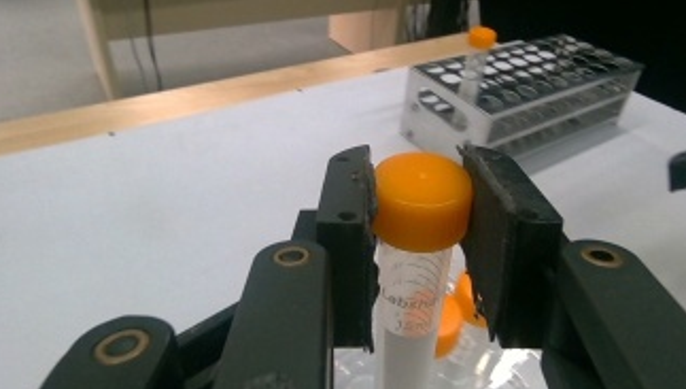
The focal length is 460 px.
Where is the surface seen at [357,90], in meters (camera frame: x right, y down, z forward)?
(0.018, -0.122, 0.538)

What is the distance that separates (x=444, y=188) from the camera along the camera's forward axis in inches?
3.69

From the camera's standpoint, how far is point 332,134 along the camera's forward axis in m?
0.46

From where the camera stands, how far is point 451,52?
701 mm

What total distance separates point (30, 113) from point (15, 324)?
1793 mm

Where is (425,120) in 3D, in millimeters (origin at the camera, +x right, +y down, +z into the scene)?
(78, -70, 427)

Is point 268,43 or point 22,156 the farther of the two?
point 268,43

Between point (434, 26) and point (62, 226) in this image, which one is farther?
point (434, 26)

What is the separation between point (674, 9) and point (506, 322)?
1.24 meters

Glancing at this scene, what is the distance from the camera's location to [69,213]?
0.35 meters

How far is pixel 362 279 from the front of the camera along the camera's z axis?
0.08m

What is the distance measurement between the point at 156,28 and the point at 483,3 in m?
1.11

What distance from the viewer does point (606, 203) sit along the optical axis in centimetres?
39.5

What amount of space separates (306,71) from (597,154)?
0.37m

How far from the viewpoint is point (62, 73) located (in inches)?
79.76

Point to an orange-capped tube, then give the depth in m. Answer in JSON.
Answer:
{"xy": [421, 203], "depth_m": 0.090}

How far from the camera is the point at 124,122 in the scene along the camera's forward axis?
490mm

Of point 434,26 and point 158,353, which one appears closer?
point 158,353
